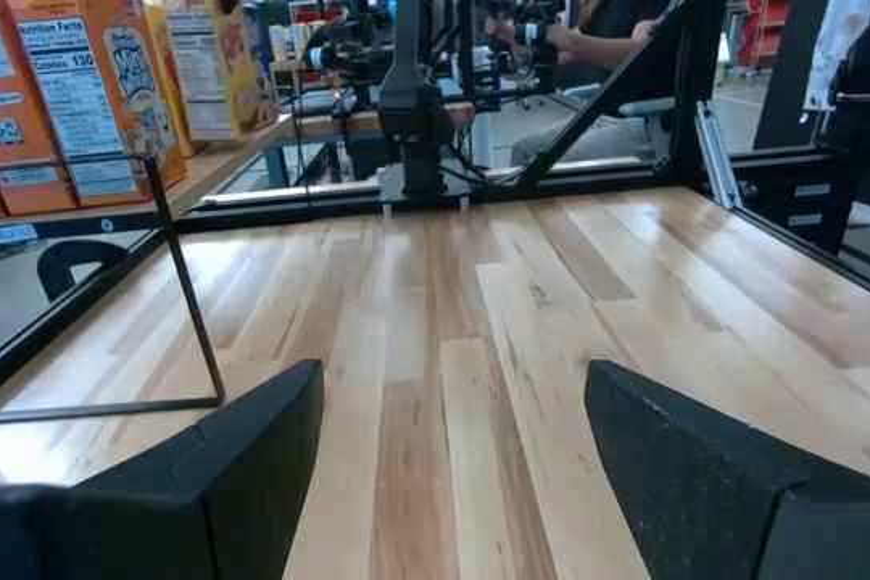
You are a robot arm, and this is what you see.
How much approach distance remains between the fingertips and the orange box at pixel (86,41)? -> 8.5 inches
Before grasping the orange box at pixel (86,41), should you move the gripper right? -> no
